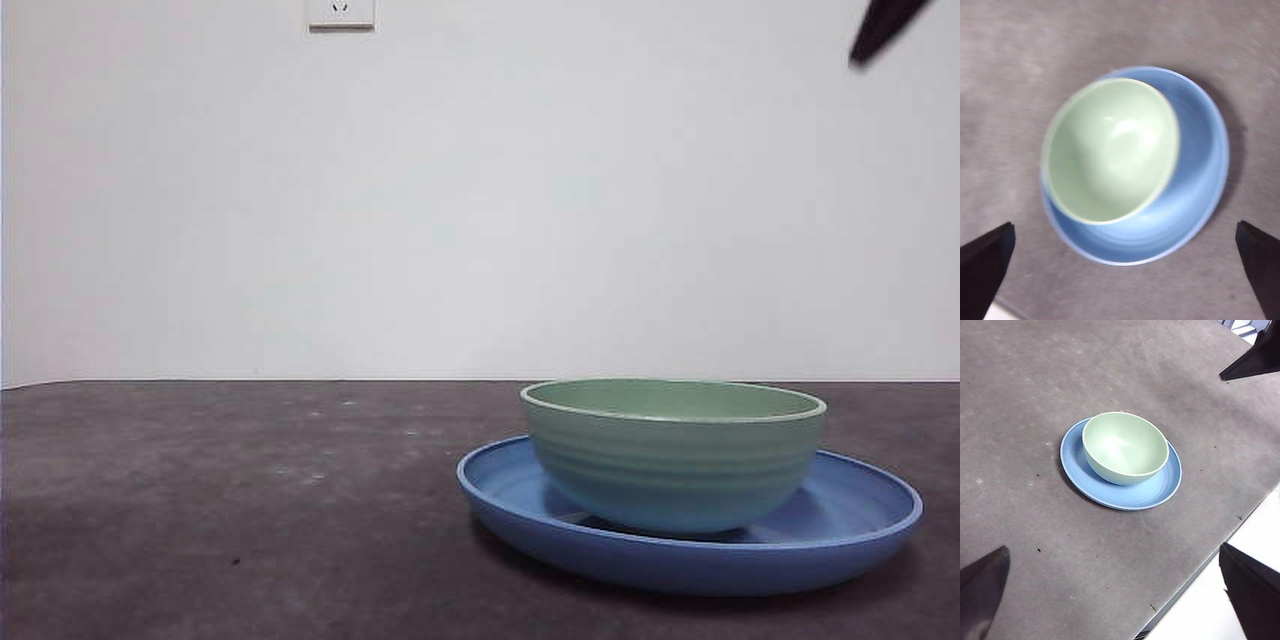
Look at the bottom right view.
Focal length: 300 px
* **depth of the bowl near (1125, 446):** 20.4 inches
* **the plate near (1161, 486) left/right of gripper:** right
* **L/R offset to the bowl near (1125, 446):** right: 0.6 inches
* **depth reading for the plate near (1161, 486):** 19.0 inches
